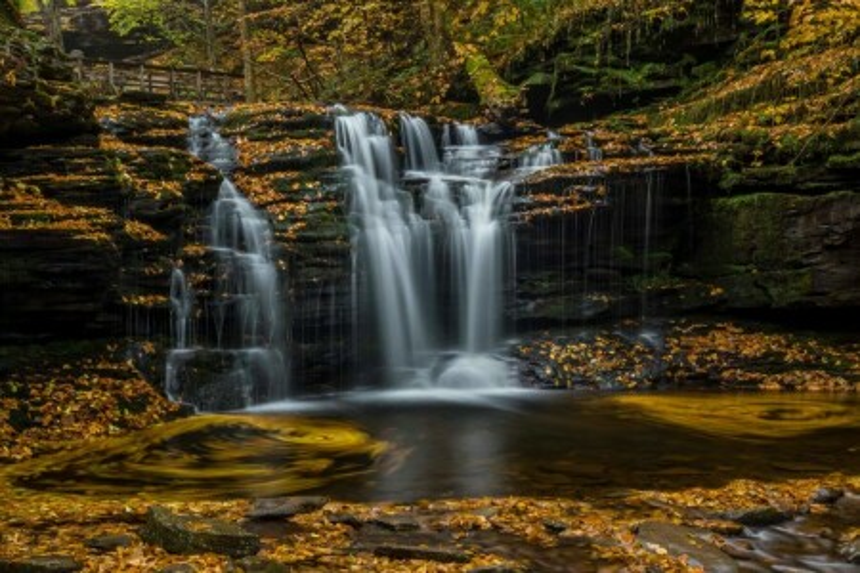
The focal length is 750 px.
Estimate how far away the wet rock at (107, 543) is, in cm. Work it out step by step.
Opposite edges: (86, 545), (134, 539)
Physical span ≈ 33.8 cm
Span in pixels = √((134 − 86)² + (545 − 539)²) = 48 px
Distance from the camera = focal length × physical span / span in pixels = 750 × 33.8 / 48 = 528.1 cm
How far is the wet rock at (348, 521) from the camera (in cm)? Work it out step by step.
Opposite edges: (326, 515), (363, 524)
Physical span ≈ 30.1 cm
Span in pixels = √((363 − 326)² + (524 − 515)²) = 38 px
Distance from the camera = focal length × physical span / span in pixels = 750 × 30.1 / 38 = 594.1 cm
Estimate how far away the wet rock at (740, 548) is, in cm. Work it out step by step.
Opposite edges: (722, 544), (753, 555)
Physical span ≈ 23.4 cm
Span in pixels = √((753 − 722)² + (555 − 544)²) = 33 px
Distance from the camera = focal length × physical span / span in pixels = 750 × 23.4 / 33 = 531.8 cm
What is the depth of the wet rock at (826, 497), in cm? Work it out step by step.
Opposite edges: (813, 494), (843, 497)
Physical span ≈ 25.0 cm
Span in pixels = √((843 − 813)² + (497 − 494)²) = 30 px
Distance from the camera = focal length × physical span / span in pixels = 750 × 25.0 / 30 = 625.0 cm
